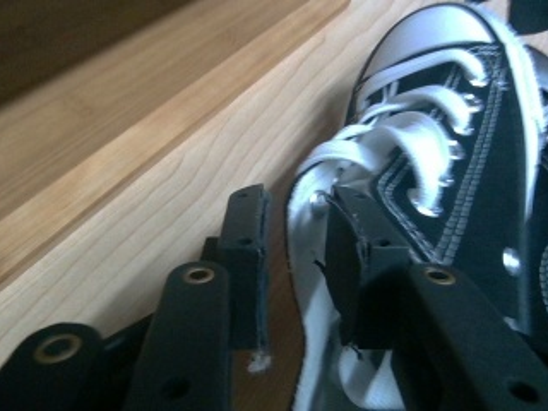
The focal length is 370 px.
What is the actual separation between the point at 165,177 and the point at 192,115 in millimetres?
39

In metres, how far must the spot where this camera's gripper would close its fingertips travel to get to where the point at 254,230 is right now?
0.03

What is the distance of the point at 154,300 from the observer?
0.16m

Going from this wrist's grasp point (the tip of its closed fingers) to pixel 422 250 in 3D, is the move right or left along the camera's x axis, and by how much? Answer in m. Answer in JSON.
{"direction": "right", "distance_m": 0.035}

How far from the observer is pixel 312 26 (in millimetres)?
270

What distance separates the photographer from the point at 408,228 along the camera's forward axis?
4.27 inches

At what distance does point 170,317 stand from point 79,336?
15 mm

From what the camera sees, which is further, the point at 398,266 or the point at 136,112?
the point at 136,112

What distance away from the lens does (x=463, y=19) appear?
16.9 cm

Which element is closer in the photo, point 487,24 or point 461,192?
point 461,192

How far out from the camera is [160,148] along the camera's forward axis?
18.9cm

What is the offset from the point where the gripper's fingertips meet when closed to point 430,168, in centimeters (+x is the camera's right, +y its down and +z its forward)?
(4.3, -1.9, 0.3)

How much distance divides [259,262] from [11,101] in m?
0.18

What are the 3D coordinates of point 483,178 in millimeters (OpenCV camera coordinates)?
(65, -8, 116)

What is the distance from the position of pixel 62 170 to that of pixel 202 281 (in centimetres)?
14.1

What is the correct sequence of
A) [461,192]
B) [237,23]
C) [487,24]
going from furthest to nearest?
[237,23]
[487,24]
[461,192]

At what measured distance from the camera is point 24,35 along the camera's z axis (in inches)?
8.40

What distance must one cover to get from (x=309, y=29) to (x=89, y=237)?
0.673 ft

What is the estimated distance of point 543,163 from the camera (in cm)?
16.6

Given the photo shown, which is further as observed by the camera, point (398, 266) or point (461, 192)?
point (461, 192)

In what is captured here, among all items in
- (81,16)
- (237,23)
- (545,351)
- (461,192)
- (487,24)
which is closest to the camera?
(545,351)

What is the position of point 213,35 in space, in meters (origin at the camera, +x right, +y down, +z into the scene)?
(-0.041, -0.115, 0.249)

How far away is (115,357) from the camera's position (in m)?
0.06

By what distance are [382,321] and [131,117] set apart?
0.569ft

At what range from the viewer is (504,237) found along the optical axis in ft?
0.34

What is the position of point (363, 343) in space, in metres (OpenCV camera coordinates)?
(0.019, 0.030, 0.081)

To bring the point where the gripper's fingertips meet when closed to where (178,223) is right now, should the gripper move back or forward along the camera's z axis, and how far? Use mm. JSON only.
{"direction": "forward", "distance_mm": 66}
